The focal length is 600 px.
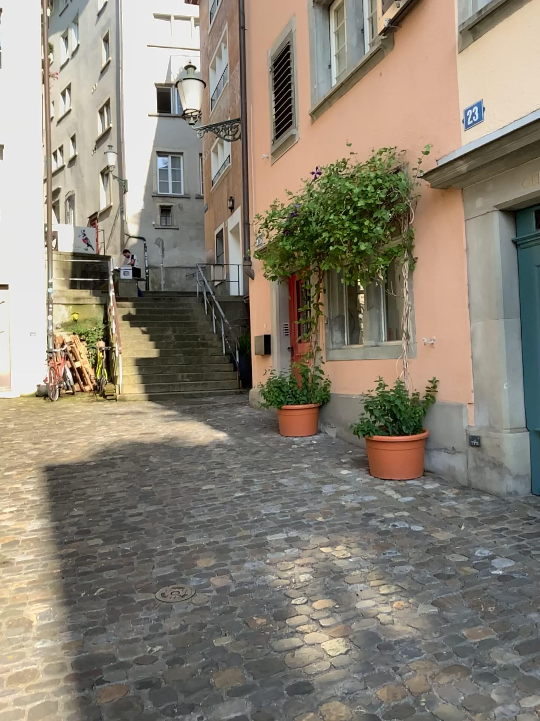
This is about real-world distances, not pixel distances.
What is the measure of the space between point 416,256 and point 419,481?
1.82 metres

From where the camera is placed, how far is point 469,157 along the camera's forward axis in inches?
165

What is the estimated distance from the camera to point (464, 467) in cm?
455

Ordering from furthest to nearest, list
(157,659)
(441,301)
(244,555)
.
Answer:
(441,301) > (244,555) > (157,659)

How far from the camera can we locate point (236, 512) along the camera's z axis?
4109 millimetres

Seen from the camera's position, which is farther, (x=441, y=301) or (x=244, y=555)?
(x=441, y=301)

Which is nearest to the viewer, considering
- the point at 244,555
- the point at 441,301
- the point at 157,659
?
the point at 157,659

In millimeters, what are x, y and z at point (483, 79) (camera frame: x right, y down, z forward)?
(1493, -1959, 4230)

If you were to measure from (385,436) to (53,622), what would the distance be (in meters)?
2.82

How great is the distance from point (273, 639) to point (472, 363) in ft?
9.10

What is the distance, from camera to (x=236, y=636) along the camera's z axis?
2477 millimetres

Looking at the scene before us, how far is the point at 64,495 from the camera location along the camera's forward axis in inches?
182

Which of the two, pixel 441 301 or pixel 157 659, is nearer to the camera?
pixel 157 659

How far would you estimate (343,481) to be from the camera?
4816mm

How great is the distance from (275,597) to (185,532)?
1075 millimetres

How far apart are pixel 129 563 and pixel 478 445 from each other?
8.66ft

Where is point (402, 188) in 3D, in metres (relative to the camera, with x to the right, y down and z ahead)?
(1.06, -1.37, 4.87)

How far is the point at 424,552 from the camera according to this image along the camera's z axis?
3.29 m

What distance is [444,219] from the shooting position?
4691 millimetres

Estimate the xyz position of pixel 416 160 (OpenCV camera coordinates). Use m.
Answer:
(1.17, -1.59, 4.86)

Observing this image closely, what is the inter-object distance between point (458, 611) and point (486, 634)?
0.19 meters

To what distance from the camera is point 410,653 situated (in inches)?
91.0
